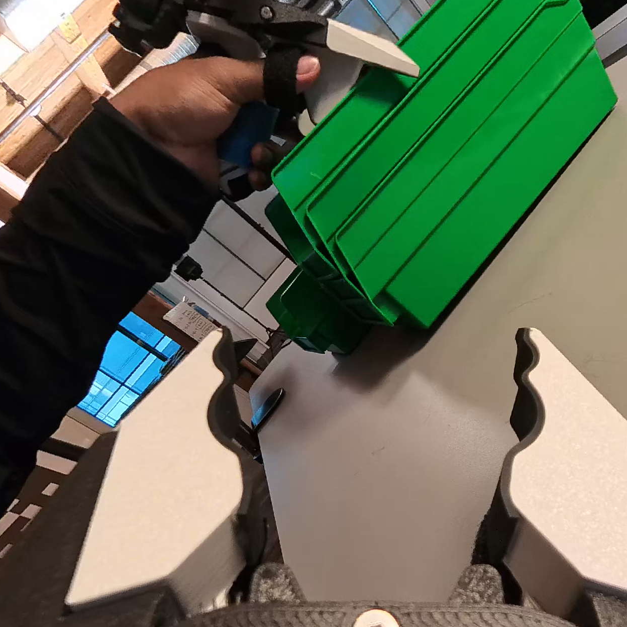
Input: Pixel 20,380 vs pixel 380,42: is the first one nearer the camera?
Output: nope
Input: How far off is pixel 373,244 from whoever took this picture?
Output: 293 millimeters
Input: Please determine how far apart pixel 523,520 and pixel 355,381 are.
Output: 335 millimeters
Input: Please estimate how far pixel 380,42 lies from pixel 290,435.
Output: 352 millimeters
